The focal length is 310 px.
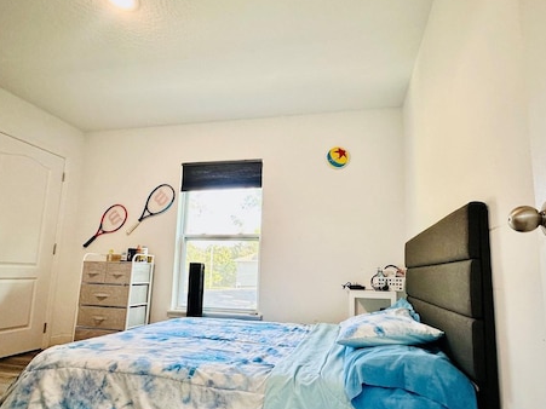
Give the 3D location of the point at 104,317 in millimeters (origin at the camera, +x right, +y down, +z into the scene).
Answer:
(-1640, 1136, 3059)

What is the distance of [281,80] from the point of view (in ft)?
9.58

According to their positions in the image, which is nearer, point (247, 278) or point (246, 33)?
point (246, 33)

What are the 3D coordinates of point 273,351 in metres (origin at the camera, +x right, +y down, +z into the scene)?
(0.01, 0.79, 1.57)

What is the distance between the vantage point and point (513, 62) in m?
0.99

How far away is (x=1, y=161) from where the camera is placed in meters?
3.25

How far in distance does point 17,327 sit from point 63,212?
1300 millimetres

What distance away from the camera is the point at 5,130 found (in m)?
3.31

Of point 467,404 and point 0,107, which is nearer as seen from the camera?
point 467,404

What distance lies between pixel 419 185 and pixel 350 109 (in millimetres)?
1355

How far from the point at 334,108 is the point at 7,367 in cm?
397

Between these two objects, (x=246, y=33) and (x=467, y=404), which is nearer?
(x=467, y=404)

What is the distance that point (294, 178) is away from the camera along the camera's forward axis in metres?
3.37

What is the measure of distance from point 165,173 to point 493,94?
335cm

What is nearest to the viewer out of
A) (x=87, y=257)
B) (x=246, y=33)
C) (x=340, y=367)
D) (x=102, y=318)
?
(x=340, y=367)

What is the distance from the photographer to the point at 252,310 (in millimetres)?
3245

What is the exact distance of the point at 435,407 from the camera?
0.97 m

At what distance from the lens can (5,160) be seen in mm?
3280

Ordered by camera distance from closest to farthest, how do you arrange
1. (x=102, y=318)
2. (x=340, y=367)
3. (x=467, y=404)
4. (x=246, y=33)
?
1. (x=467, y=404)
2. (x=340, y=367)
3. (x=246, y=33)
4. (x=102, y=318)

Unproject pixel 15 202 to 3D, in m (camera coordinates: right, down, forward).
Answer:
(-2.59, 0.01, 3.33)

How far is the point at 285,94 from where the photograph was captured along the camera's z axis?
3143 millimetres

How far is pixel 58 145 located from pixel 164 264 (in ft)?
6.08

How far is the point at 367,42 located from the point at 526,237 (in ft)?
6.65
